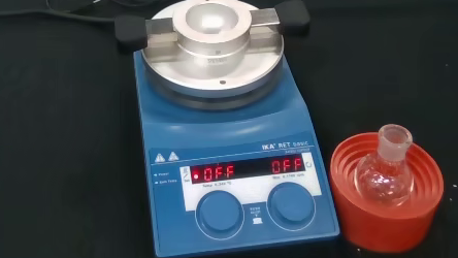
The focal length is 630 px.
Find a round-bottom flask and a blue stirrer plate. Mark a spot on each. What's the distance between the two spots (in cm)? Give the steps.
Round-bottom flask: at (385, 171), depth: about 54.1 cm
Blue stirrer plate: at (228, 139), depth: about 57.5 cm
Gap across the image: about 13.2 cm
Depth gap = 57.5 - 54.1 = 3.4 cm
Total distance = sqrt(gap across the image^2 + depth gap^2) = sqrt(13.2^2 + 3.4^2) = 13.6 cm
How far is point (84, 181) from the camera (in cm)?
61.1
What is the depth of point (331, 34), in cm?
77.4
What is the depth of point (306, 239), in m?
0.532
